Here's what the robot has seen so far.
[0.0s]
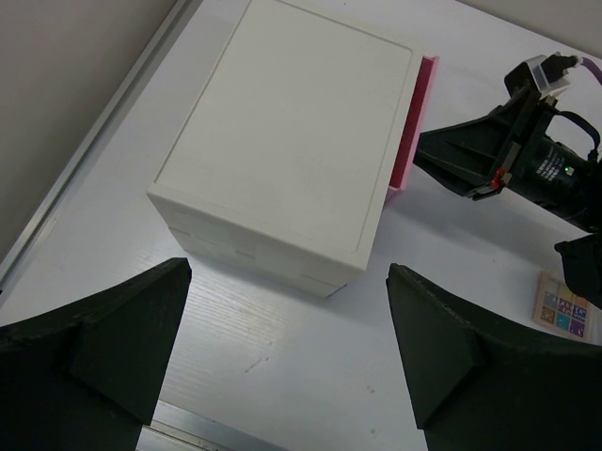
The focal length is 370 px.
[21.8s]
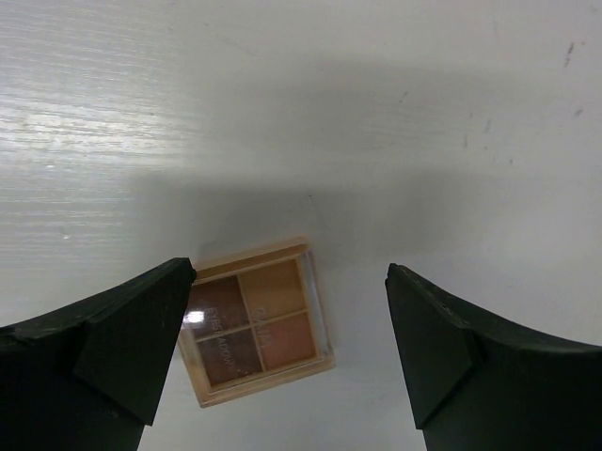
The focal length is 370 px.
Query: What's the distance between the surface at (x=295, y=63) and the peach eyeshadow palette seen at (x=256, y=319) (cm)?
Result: 11.3
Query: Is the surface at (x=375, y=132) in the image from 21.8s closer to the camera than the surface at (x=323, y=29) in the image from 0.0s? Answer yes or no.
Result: yes
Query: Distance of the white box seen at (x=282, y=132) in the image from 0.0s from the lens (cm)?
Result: 29.2
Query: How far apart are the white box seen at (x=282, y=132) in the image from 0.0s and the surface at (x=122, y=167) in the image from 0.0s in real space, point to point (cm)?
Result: 24.5
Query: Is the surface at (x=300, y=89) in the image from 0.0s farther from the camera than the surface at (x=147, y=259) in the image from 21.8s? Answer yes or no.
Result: yes
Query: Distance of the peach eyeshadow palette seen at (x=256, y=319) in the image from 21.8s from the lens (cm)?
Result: 17.0
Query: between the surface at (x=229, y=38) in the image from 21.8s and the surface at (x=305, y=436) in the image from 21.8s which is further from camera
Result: surface at (x=305, y=436) in the image from 21.8s
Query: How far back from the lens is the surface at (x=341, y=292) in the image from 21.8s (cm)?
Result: 18.0
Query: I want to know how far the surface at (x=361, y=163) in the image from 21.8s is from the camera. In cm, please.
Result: 16.6
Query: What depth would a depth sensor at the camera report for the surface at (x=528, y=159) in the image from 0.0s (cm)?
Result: 32.2
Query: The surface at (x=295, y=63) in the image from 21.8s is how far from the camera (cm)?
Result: 15.0
